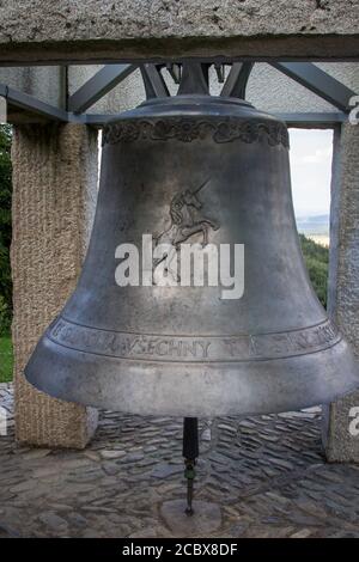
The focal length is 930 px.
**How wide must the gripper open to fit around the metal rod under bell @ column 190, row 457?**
Somewhere near 6 centimeters.

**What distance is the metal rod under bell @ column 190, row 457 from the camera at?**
Depth: 438 centimeters.

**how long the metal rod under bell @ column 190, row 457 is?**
I'd put the metal rod under bell @ column 190, row 457 at 45 centimeters.

